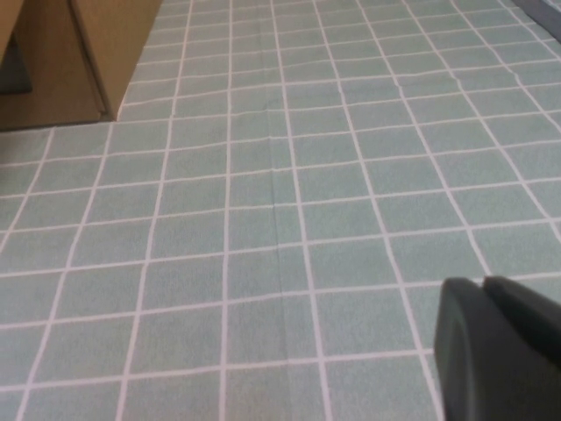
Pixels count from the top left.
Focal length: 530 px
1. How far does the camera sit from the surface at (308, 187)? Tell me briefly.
The z-distance from the camera to the surface at (308, 187) is 36.4 centimeters.
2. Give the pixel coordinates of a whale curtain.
I don't see any whale curtain in this image.
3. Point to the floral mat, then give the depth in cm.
I don't see the floral mat anywhere in the frame.
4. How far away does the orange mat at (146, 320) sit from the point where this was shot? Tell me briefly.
I can't see the orange mat here.
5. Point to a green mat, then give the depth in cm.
(264, 220), 34.2 centimeters
